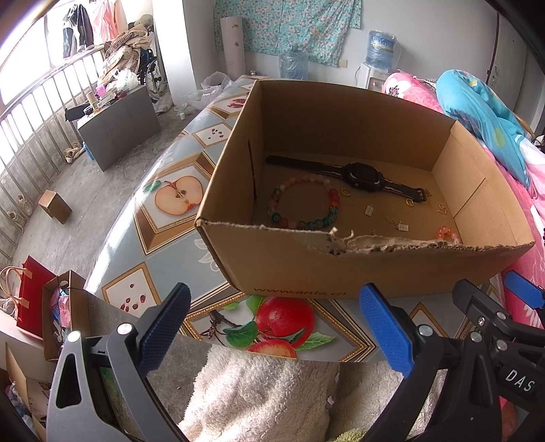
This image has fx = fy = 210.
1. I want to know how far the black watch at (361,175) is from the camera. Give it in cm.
25.0
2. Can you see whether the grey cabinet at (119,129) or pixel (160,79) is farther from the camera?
pixel (160,79)
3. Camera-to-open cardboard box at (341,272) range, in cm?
12.2
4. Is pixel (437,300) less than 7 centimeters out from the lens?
No.
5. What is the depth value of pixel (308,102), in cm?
23.2
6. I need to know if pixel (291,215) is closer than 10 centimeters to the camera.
No.
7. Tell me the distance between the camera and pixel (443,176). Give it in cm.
25.0
